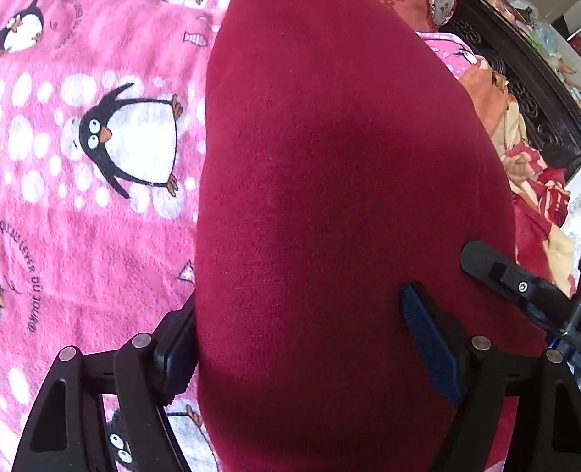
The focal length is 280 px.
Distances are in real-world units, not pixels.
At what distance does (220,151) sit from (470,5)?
1.313 metres

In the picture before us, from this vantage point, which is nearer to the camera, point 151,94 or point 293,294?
point 293,294

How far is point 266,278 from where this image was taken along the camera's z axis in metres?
0.084

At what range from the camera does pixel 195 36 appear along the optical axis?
11.5cm

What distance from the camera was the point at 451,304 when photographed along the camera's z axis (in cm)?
11.3

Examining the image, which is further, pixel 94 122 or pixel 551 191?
pixel 551 191

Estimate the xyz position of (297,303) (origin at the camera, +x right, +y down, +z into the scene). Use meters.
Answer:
(0.002, 0.021, 0.085)

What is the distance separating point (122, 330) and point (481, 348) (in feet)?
0.439

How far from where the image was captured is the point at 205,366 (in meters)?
0.086

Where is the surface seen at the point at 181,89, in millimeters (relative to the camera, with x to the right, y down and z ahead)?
(-52, -67, 112)

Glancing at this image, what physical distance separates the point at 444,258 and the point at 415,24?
0.751 metres

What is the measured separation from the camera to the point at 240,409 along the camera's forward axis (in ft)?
0.260

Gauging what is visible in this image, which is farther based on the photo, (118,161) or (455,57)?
(455,57)

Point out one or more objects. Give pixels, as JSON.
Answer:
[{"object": "pink penguin blanket", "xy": [61, 145]}, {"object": "dark red garment", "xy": [336, 122]}]

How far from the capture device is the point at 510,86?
2.222ft

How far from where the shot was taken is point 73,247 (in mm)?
97

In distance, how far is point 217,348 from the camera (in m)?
0.084

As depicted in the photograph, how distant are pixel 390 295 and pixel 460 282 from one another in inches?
1.89
